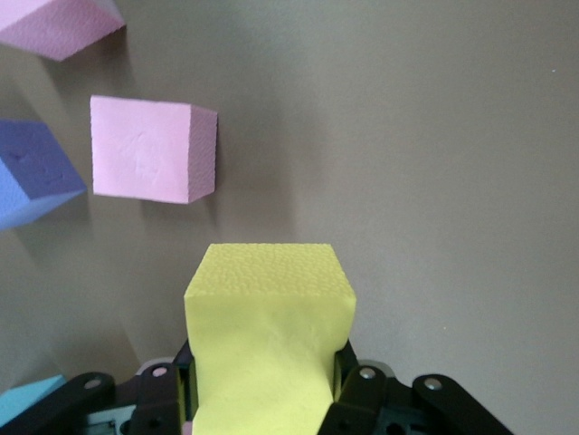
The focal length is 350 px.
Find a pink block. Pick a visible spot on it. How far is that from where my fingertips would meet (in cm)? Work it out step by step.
Where the fingertips would meet: at (270, 354), depth ≈ 16.4 cm
Pink block: at (152, 149), depth ≈ 21.5 cm
Forward = object depth − fingertip depth = 21.5 − 16.4 = 5.1 cm
Right of the fingertips ≈ -7.6 cm
Down from the fingertips ≈ -10.6 cm
Straight-line distance = √(forward² + right² + down²) = √(5.1² + (-7.6)² + (-10.6)²) = 14.0 cm
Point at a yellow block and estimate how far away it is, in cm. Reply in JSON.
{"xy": [269, 317], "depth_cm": 12.5}
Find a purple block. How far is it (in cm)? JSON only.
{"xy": [32, 173], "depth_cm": 23.9}
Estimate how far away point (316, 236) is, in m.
0.28
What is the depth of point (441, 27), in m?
0.25
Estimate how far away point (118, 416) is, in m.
0.10
